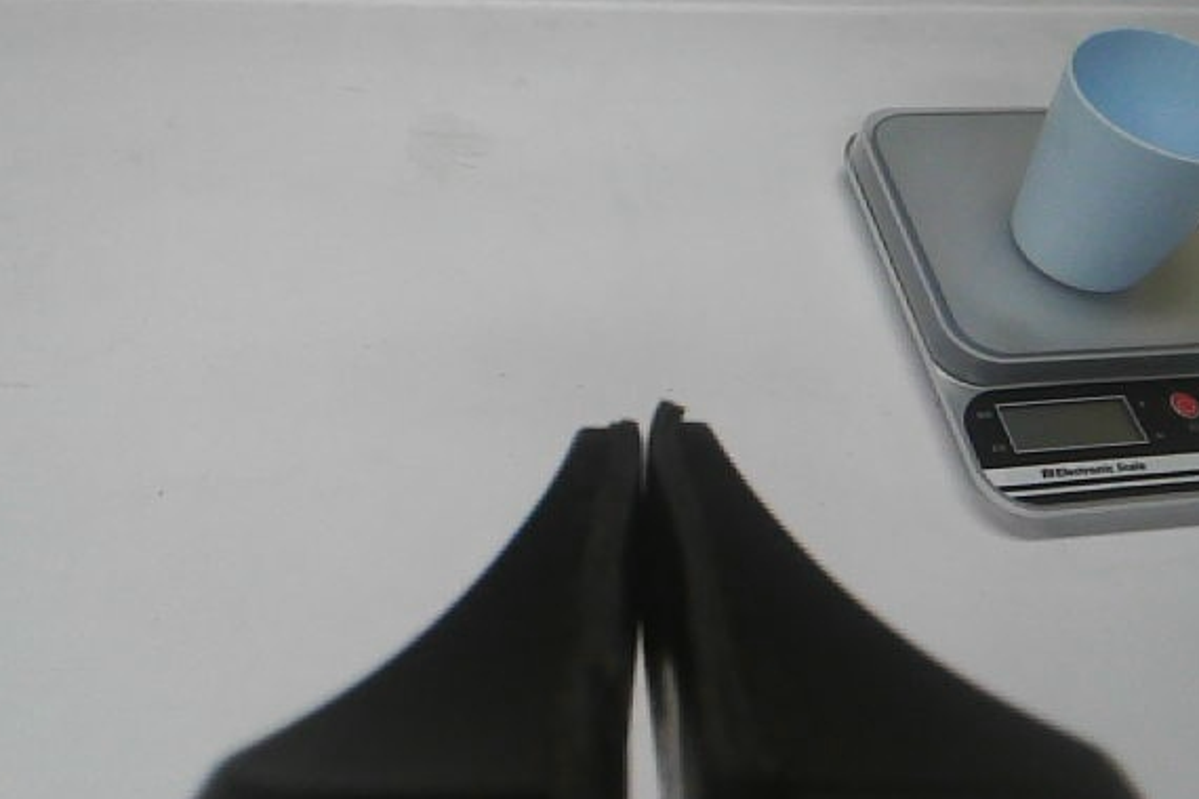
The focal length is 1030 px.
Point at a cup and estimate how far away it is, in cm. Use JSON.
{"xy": [1155, 123], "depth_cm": 40.9}
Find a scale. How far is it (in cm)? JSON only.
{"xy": [1141, 396], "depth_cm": 40.2}
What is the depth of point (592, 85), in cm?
53.0
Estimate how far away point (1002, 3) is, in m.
0.63
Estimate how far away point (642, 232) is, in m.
0.46
